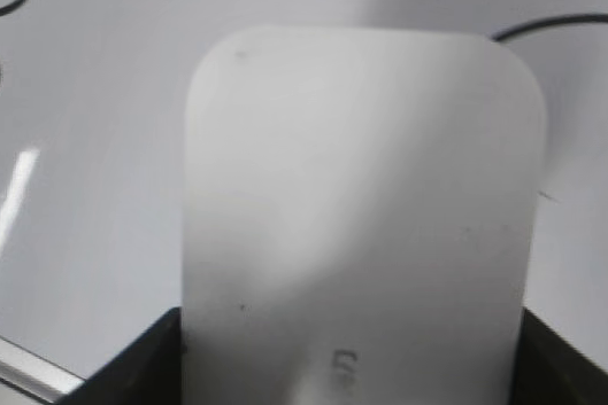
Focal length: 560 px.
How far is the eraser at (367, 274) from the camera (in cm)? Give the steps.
Actual size ≈ 6.0 cm
Edge pixels: (183, 271), (526, 277)
Size in pixels = √((526 − 183)² + (277 − 271)²) = 343 px
Depth = focal length × actual size / size in pixels = 560 × 6.0 / 343 = 9.8 cm
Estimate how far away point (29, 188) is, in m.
0.258
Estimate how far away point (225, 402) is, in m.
0.102
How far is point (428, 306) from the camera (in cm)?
9.9
